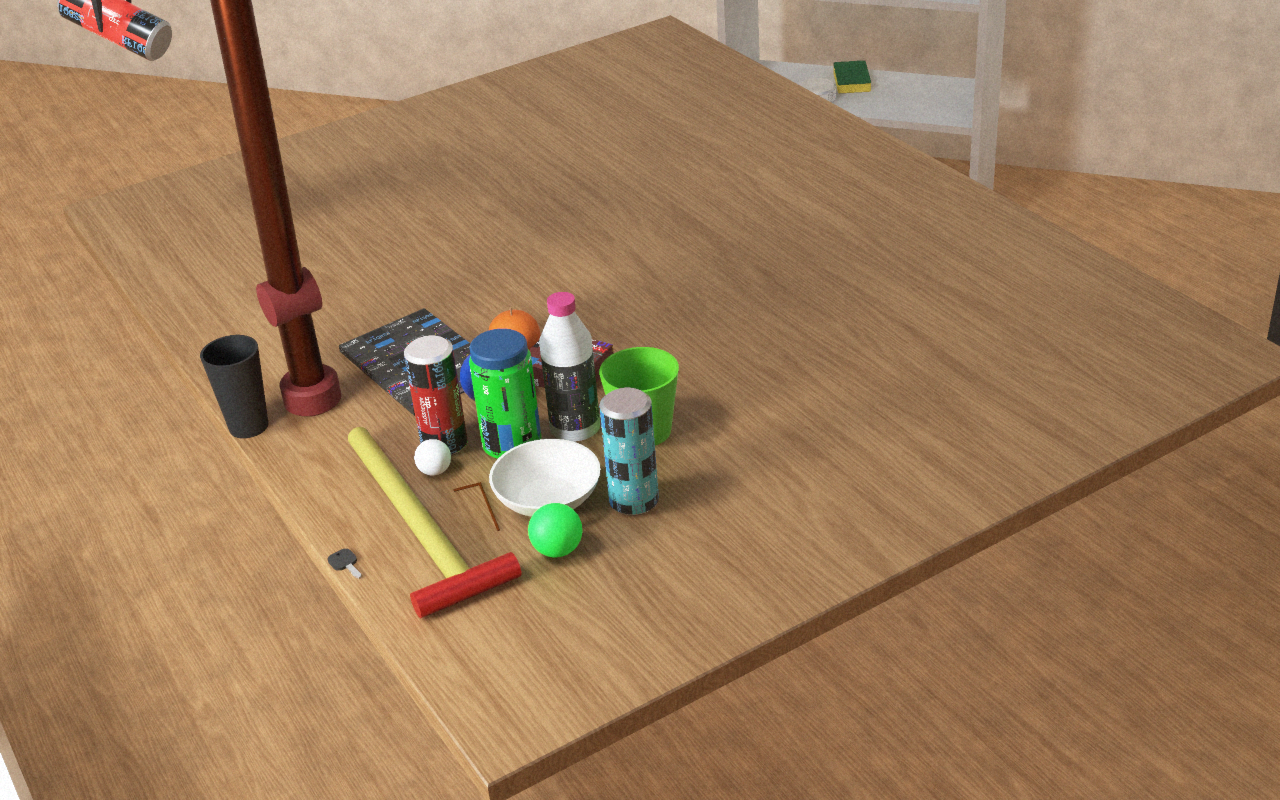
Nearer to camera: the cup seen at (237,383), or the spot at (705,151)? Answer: cup seen at (237,383)
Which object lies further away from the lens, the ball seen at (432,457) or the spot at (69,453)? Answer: spot at (69,453)
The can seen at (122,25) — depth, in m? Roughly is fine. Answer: 2.0
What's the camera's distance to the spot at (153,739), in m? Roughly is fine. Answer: 2.6
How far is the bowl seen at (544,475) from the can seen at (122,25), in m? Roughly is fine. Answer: 0.8
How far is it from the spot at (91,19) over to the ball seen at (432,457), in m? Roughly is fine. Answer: 0.7
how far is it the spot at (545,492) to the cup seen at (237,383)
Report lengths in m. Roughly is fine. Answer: 0.4
